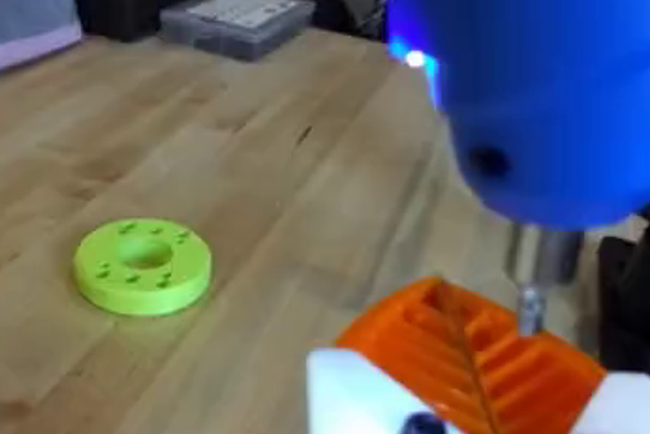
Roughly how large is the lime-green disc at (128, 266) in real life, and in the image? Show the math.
Physical span ≈ 8.7 cm
Edges: (74, 266), (211, 266)
Apparent span = 211 − 74 = 137 px
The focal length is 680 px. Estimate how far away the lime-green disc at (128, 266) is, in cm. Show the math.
Depth = focal length × physical span ÷ apparent span = 680 × 8.7 ÷ 137 = 43.2 cm
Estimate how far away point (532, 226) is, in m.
0.104
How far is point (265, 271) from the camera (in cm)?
48.2
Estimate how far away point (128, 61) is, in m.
0.780
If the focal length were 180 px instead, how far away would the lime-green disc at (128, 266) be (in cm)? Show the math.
Depth = focal length × physical span ÷ apparent span = 180 × 8.7 ÷ 137 = 11.4 cm
